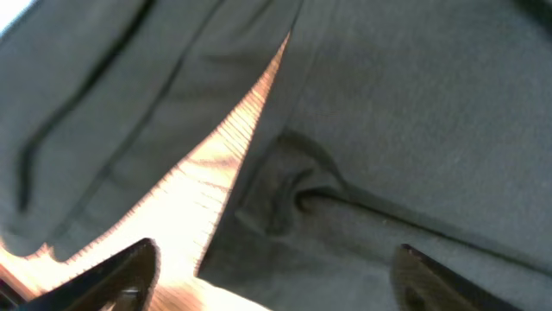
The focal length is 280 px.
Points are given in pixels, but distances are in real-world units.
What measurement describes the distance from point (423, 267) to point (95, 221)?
0.205 metres

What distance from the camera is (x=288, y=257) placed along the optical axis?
190mm

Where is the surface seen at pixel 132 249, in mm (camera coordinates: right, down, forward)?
(-43, 27, 82)

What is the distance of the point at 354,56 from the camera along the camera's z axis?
169mm

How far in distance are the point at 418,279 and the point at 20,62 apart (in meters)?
0.234

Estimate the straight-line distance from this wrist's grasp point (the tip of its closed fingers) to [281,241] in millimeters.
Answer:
96

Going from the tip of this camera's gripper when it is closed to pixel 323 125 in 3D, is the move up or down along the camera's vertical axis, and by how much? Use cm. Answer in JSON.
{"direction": "up", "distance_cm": 5.3}

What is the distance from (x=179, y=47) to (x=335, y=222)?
0.480 feet

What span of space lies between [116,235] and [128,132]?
0.267 ft

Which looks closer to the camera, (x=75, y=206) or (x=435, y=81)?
(x=435, y=81)

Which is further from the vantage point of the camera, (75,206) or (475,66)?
(75,206)

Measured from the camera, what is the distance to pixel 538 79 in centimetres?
15.8

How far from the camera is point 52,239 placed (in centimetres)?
19.5

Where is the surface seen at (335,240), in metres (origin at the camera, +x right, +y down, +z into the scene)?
(0.039, 0.056, 0.185)

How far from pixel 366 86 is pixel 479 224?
11.1 cm

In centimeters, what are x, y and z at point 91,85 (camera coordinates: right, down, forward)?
(-11.4, -4.3, 17.1)

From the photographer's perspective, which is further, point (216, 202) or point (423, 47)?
point (216, 202)

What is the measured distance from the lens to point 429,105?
0.167m

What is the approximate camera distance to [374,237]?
0.182m

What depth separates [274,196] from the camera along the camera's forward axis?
0.604 feet

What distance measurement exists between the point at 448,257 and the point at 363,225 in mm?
57

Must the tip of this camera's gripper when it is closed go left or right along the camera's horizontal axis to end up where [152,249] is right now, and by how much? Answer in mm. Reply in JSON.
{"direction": "left", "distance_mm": 40}

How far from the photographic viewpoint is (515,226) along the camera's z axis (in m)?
0.170

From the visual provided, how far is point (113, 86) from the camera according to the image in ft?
0.565

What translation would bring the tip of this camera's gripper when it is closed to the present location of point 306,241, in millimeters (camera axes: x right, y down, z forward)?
(21, 23, 92)
